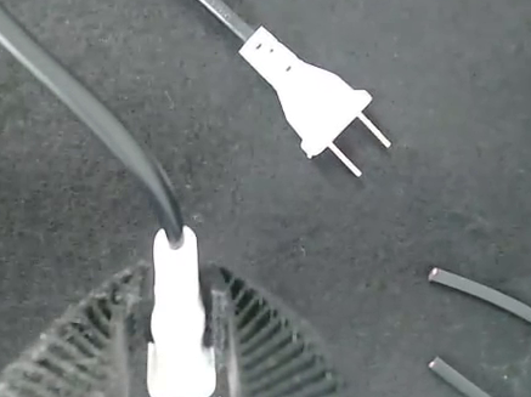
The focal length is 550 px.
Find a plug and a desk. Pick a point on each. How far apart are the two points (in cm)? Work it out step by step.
Plug: at (178, 328), depth ≈ 11.5 cm
Desk: at (468, 24), depth ≈ 16.8 cm
Difference in the image plane ≈ 11.7 cm
Depth difference = 16.8 - 11.5 = 5.3 cm
Total distance = √(difference in the image plane² + depth difference²) = √(11.7² + 5.3²) = 12.8 cm
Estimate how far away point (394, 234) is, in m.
0.171
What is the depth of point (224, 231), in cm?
17.1
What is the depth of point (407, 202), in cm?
17.0
